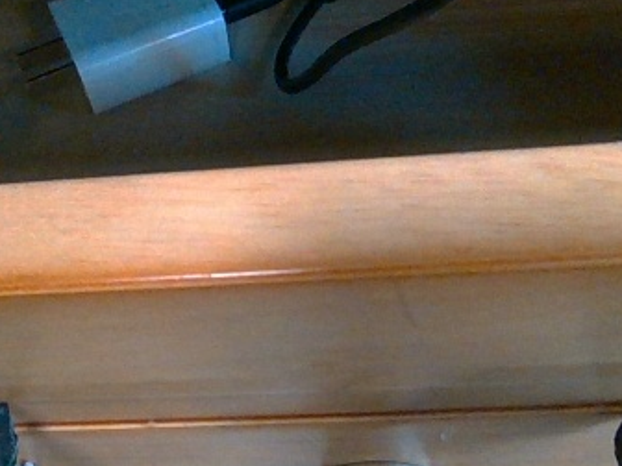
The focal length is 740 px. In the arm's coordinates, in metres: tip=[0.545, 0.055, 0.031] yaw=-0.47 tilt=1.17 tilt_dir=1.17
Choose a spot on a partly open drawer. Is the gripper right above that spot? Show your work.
Partly open drawer: at (241, 267)
Going straight down, the gripper lands at: (299, 420)
Offset right in the picture ≈ -0.003 m
Offset up in the picture ≈ 0.000 m
Picture right, in the arm's axes = (cos(yaw), sin(yaw)) = (cos(-0.47), sin(-0.47)) = (0.892, -0.453)
Picture up, in the arm's axes = (-sin(yaw), cos(yaw)) = (0.453, 0.892)
Move = offset right × picture right + offset up × picture up = -0.003 × (0.892, -0.453) + 0.000 × (0.453, 0.892) = (-0.003, 0.001) m
Goal = tip + move = (0.545, 0.055) + (-0.003, 0.001) = (0.542, 0.056) m
Length of the move = √((-0.003)² + 0.001²) = 0.003 m
Lined up (within 0.02 m)? 0.003 < 0.02, so yes
